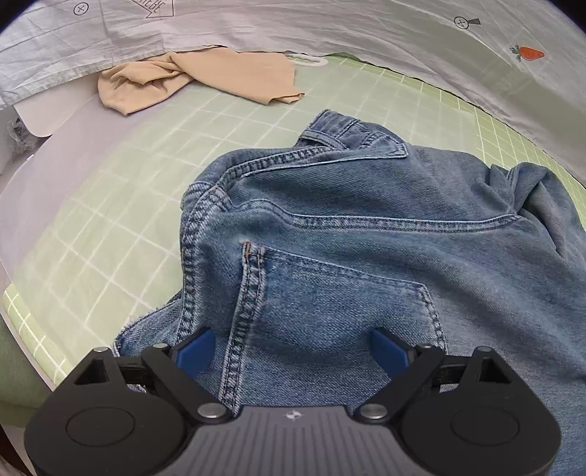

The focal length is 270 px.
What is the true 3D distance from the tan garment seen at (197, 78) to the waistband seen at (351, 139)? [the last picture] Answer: Best guess: 27.6 cm.
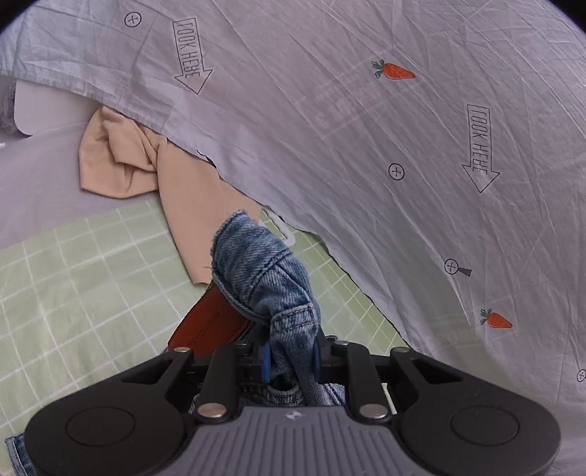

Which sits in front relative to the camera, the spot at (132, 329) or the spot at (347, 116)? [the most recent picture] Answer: The closer one is the spot at (132, 329).
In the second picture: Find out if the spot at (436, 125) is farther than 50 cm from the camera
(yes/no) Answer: no
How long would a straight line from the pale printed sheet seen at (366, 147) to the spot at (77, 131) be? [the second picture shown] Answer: It's about 50.0 cm.
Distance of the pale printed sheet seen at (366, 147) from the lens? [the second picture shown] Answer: The depth is 41.4 cm.
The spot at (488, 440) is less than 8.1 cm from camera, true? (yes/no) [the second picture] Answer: yes
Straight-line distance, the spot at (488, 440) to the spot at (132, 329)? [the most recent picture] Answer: ~29.6 cm
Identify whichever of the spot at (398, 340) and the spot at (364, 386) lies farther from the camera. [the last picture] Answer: The spot at (398, 340) is farther.
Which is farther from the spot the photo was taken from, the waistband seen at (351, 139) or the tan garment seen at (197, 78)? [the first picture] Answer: The farther one is the tan garment.
